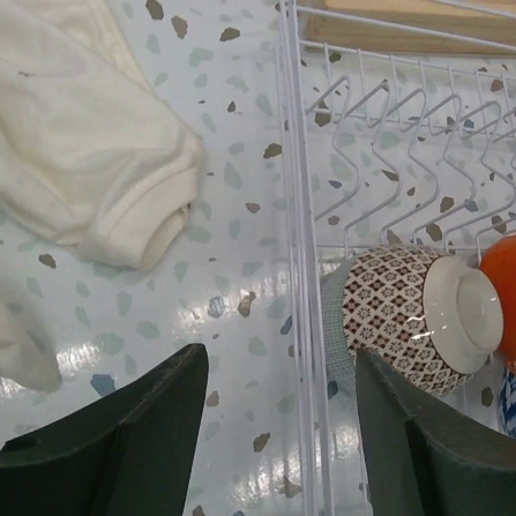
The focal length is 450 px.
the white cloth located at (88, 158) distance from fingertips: 21.9 cm
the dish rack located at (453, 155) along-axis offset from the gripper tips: 28.1 cm
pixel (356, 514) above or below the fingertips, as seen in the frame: Below
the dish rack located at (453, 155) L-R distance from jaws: Right 14.7 cm
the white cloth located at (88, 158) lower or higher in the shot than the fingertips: Higher
